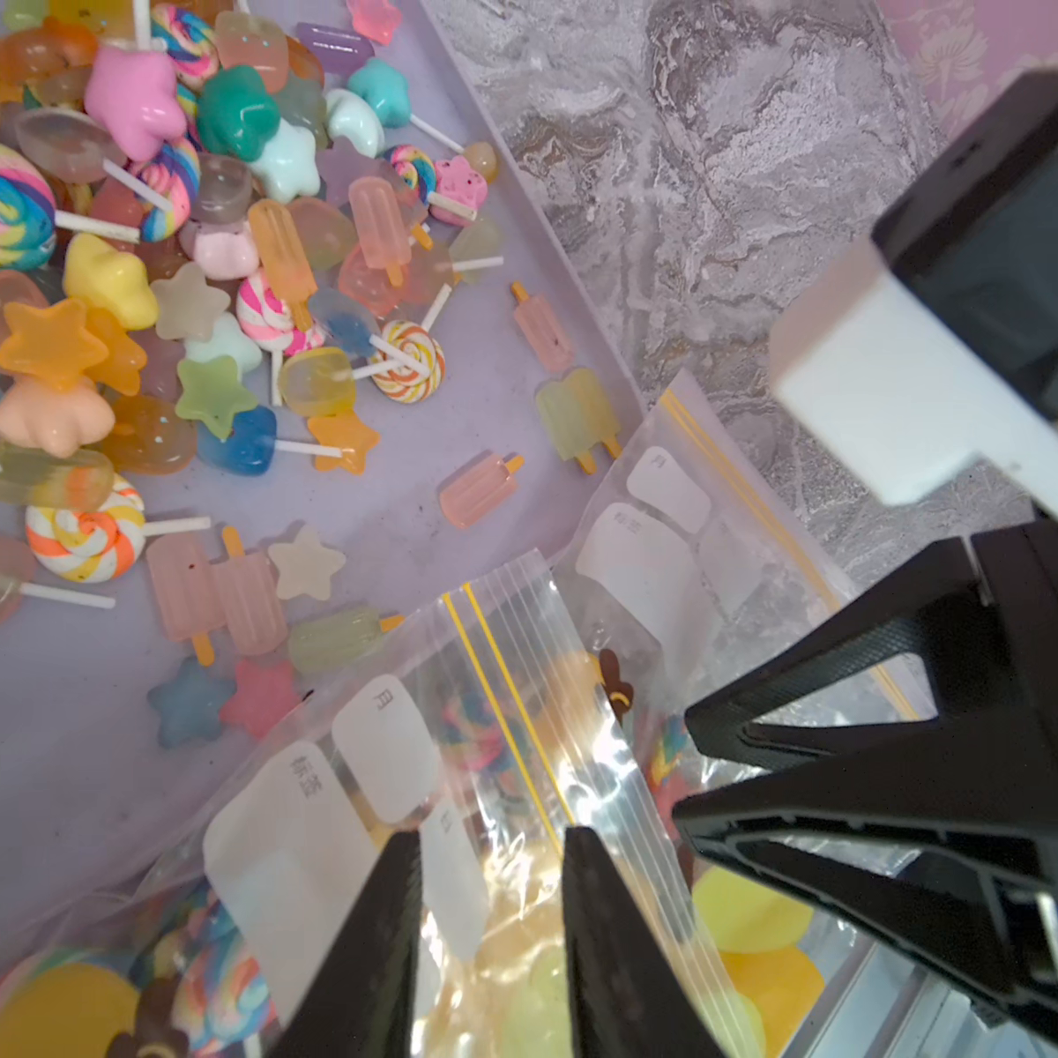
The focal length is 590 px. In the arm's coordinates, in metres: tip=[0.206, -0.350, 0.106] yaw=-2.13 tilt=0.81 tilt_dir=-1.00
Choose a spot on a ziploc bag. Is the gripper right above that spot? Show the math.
Ziploc bag: at (463, 740)
Spot straight below the gripper: (420, 807)
Gap right in the picture ~ 0.011 m
Gap up in the picture ~ 0.012 m
Picture right, in the arm's axes = (cos(yaw), sin(yaw)) = (cos(-2.13), sin(-2.13)) = (-0.531, -0.848)
Picture up, in the arm's axes = (-sin(yaw), cos(yaw)) = (0.848, -0.531)
Move = gap right * picture right + gap up * picture up = 0.011 * (-0.531, -0.848) + 0.012 * (0.848, -0.531) = (0.004, -0.016) m
New position = tip + move = (0.206, -0.350) + (0.004, -0.016) = (0.210, -0.366) m
Distance to move = sqrt(0.004**2 + (-0.016)**2) = 0.016 m
Lined up (within 0.02 m)? 0.016 < 0.02, so yes
